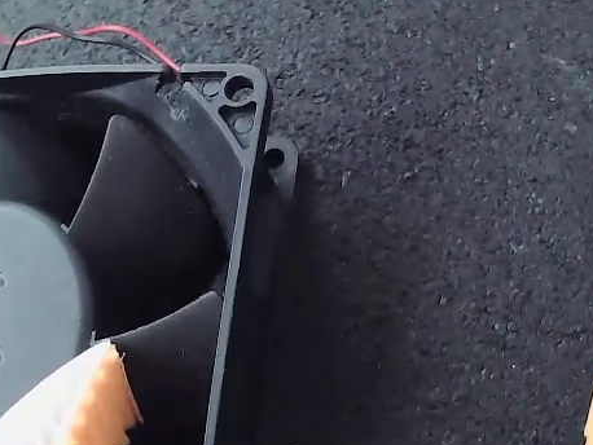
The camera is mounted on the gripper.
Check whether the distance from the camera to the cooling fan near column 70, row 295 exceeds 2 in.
yes
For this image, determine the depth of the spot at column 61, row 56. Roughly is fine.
6 in
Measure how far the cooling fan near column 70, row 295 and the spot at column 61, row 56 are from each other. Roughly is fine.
3 in
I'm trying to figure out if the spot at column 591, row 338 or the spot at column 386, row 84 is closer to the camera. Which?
the spot at column 591, row 338
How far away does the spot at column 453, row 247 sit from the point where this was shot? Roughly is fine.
5 in
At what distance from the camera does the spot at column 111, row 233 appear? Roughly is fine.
4 in
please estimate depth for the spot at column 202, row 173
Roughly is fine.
5 in
